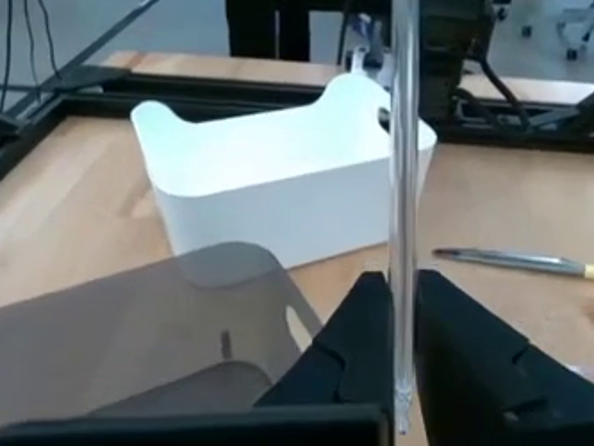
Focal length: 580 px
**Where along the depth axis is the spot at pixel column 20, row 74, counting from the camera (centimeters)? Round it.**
That's 274cm.

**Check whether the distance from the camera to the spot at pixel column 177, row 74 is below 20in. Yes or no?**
no

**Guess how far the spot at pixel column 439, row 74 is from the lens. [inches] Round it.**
Around 21in.

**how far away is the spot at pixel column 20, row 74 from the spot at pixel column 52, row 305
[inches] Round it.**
Roughly 111in.

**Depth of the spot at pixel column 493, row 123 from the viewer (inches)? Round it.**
The spot at pixel column 493, row 123 sits about 21in away.

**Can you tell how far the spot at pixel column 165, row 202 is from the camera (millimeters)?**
Approximately 353mm.

